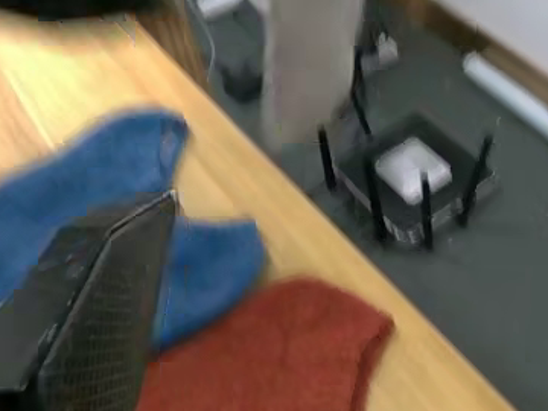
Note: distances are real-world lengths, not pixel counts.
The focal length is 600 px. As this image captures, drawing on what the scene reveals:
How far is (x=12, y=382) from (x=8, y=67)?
43.9 centimetres

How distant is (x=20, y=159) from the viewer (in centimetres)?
39.1

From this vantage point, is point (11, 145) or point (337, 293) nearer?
point (337, 293)

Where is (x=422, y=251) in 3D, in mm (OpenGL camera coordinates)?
(261, -81, -1037)

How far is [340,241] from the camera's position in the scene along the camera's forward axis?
314 millimetres

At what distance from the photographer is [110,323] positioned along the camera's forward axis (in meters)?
0.08

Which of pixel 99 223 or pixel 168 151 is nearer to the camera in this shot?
pixel 99 223

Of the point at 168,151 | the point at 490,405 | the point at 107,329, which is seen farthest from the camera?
the point at 168,151

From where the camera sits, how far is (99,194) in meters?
0.34

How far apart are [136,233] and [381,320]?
208mm

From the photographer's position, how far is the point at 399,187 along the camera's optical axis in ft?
3.41

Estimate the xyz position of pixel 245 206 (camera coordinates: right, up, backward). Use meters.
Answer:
(-0.015, 0.000, -0.336)

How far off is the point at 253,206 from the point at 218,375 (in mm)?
97

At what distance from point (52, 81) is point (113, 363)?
393mm

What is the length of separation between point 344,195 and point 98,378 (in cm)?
104.2

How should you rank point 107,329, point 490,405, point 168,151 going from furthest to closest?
point 168,151 > point 490,405 > point 107,329

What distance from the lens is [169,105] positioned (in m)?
0.40

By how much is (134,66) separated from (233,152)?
0.392ft

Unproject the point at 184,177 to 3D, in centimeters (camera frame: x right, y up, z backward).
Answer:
(-5.2, 1.7, -35.6)

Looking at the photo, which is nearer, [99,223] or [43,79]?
[99,223]

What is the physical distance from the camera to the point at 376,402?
26.4 cm

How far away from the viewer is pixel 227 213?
335 millimetres

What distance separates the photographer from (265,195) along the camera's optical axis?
33.9 cm
